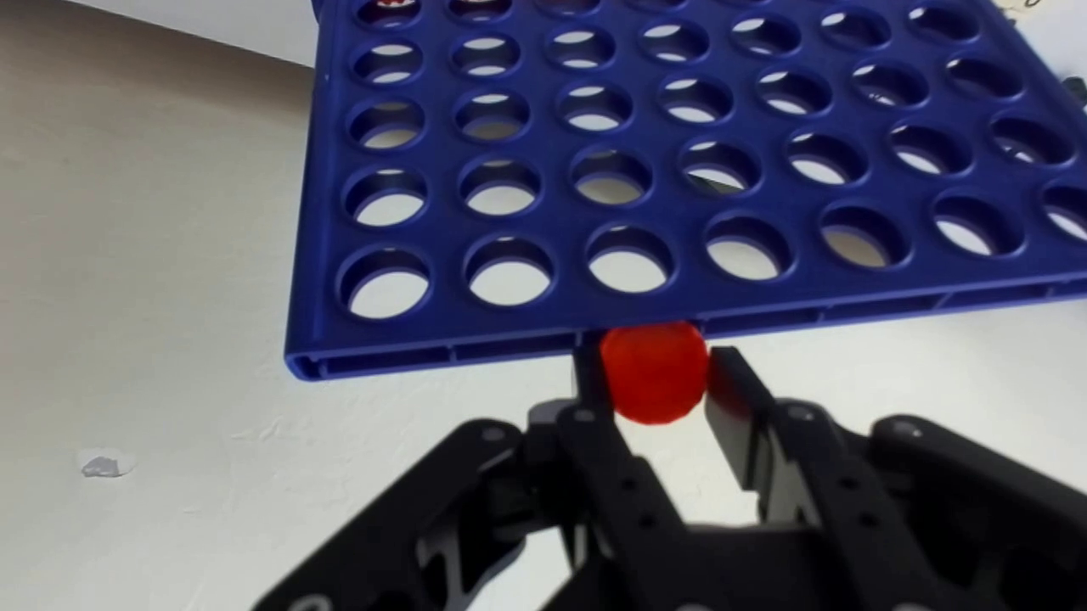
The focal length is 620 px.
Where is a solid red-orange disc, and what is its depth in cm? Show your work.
Location: (655, 355)
Edges: (651, 326), (661, 424)
Apparent size = √((661 - 651)² + (424 - 326)²) = 99 px
Actual size ≈ 2.5 cm
Distance from the camera = focal length × actual size / apparent size = 620 × 2.5 / 99 = 15.7 cm
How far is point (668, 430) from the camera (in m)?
0.42
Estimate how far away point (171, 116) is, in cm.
36.1
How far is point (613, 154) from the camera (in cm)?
19.4
